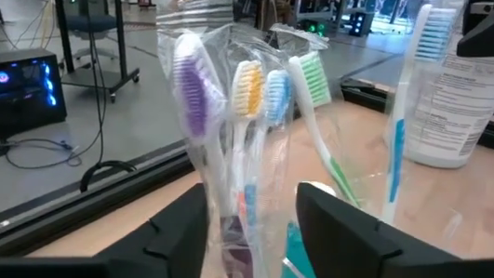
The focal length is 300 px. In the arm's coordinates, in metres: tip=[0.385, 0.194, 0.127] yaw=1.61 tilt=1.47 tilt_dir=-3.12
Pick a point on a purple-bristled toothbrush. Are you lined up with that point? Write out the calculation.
Purple-bristled toothbrush: pixel (191, 92)
Spot straight below the gripper: (238, 270)
Gap right in the image ≈ -0.025 m
Gap up in the image ≈ 0.021 m
Image right, in the arm's axes = (cos(yaw), sin(yaw)) = (cos(1.61), sin(1.61)) = (-0.039, 0.999)
Image up, in the arm's axes = (-sin(yaw), cos(yaw)) = (-0.999, -0.039)
Move = gap right · image right + gap up · image up = -0.025 · (-0.039, 0.999) + 0.021 · (-0.999, -0.039) = (-0.020, -0.026) m
Target = tip + move = (0.385, 0.194) + (-0.020, -0.026) = (0.365, 0.168) m
Length of the move = √((-0.020)² + (-0.026)²) = 0.033 m
Lined up (within 0.02 m)? 0.033 ≥ 0.02, so no
